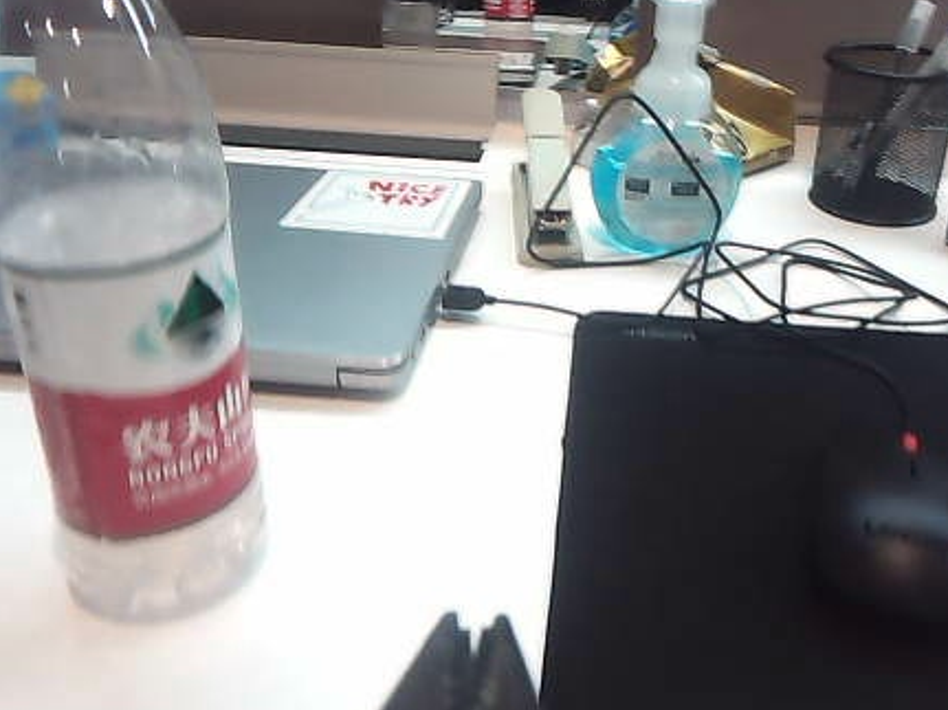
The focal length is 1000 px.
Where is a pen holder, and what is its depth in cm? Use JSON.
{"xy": [889, 115], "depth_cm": 62.5}
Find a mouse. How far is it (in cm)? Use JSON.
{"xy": [907, 524], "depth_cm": 33.0}
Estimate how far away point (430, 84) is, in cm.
78.7
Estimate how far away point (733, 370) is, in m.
0.472
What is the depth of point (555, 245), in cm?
57.5
